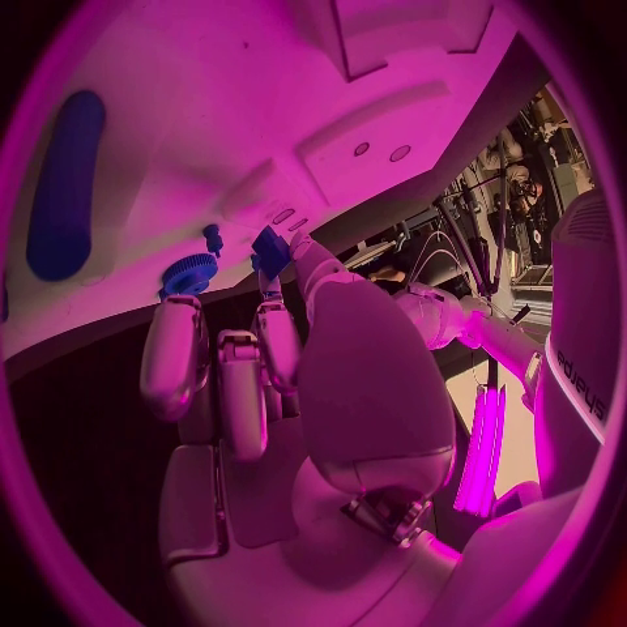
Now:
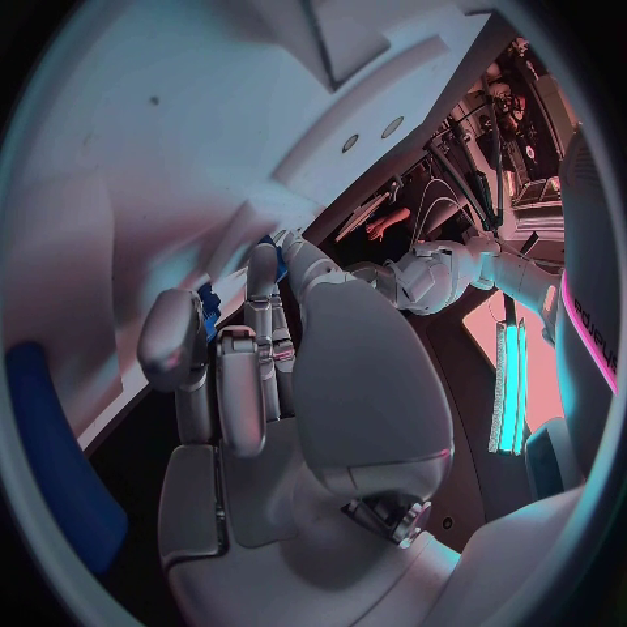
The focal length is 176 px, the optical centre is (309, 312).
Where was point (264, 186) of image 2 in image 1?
[287, 155]
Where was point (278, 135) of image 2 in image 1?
[308, 116]
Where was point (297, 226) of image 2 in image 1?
[306, 217]
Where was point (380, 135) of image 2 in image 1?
[389, 156]
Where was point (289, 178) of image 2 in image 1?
[307, 154]
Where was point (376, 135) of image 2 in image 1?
[385, 154]
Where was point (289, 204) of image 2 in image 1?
[302, 186]
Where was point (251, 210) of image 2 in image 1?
[273, 168]
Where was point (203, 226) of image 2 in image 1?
[234, 159]
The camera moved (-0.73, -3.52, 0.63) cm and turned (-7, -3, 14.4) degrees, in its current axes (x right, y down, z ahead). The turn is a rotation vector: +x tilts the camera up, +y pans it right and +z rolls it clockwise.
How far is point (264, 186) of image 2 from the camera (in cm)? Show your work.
In image 1: (287, 155)
Lens distortion: too large to triangulate
Depth by eye: about 8.1 cm
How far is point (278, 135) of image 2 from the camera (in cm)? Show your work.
In image 1: (308, 116)
Lens distortion: too large to triangulate
Depth by eye: about 5.7 cm
